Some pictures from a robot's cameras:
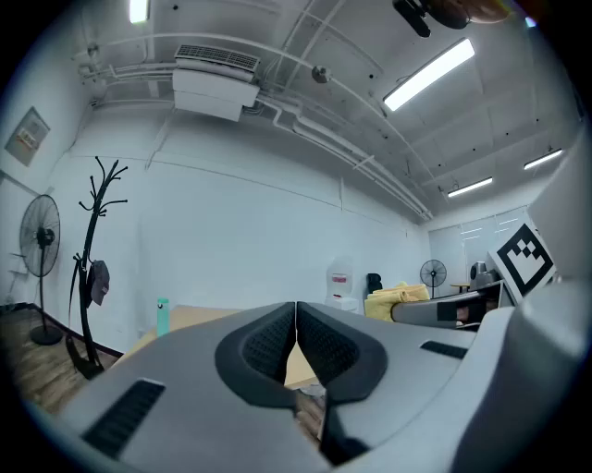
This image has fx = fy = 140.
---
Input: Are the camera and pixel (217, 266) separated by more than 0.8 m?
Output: yes
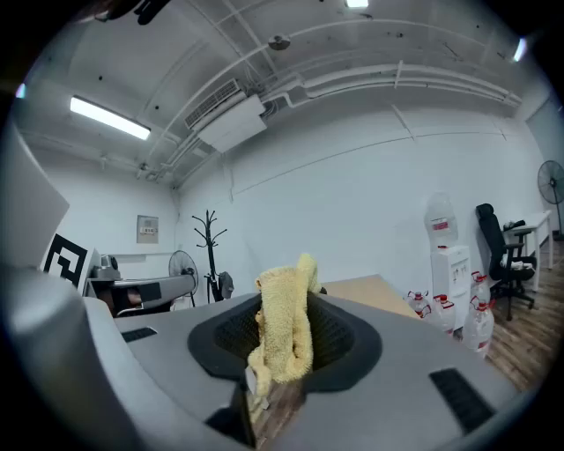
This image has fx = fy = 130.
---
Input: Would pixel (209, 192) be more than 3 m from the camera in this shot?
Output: no
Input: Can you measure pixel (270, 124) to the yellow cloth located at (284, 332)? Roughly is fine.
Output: around 2.7 m
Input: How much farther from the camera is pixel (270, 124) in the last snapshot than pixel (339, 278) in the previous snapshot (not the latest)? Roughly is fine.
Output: 0.3 m
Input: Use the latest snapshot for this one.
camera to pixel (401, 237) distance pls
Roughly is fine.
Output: around 1.2 m
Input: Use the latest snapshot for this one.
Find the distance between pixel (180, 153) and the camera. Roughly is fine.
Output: around 2.0 m
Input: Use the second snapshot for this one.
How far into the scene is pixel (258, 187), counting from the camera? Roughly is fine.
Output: around 1.9 m
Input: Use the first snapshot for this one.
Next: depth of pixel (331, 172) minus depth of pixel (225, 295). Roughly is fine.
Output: around 1.1 m
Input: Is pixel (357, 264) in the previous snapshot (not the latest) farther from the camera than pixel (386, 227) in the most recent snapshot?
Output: yes
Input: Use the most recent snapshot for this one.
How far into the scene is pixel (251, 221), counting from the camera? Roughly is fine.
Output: around 1.9 m
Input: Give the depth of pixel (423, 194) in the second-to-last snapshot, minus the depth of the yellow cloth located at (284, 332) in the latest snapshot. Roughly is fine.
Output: 3.3 m
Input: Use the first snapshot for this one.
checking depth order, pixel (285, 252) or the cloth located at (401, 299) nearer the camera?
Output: the cloth located at (401, 299)
